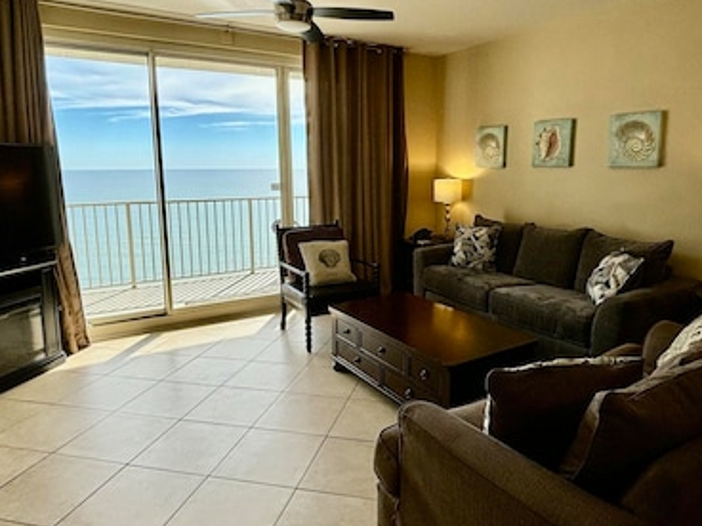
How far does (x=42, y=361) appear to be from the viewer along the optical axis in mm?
3612

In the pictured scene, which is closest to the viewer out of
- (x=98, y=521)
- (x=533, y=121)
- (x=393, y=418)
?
(x=98, y=521)

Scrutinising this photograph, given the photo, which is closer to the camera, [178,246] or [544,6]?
[544,6]

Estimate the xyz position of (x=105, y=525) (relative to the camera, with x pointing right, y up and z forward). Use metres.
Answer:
(-0.95, -1.02, 2.06)

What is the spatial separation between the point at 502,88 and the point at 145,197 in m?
3.76

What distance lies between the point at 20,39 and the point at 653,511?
4373 mm

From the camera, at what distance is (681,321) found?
302cm

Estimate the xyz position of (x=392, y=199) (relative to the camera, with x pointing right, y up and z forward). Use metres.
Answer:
(0.46, 0.69, 5.26)

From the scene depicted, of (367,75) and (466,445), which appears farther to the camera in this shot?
(367,75)

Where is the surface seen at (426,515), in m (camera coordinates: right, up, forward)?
(0.23, -0.74, 1.48)

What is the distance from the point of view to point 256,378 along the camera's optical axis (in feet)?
11.2

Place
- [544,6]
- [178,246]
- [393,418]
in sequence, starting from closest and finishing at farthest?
[393,418] < [544,6] < [178,246]

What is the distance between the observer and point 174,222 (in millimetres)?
5503

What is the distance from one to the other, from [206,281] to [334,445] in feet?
12.9

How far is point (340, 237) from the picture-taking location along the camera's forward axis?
4.59 meters

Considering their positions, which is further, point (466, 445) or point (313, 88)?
point (313, 88)

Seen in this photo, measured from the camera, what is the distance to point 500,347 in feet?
8.53

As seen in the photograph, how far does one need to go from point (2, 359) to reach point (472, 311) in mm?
3207

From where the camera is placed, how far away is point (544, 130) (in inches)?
167

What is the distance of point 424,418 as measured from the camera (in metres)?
1.45

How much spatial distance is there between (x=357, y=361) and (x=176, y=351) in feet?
5.20

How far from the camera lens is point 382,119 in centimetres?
503

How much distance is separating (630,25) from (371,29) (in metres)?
2.11
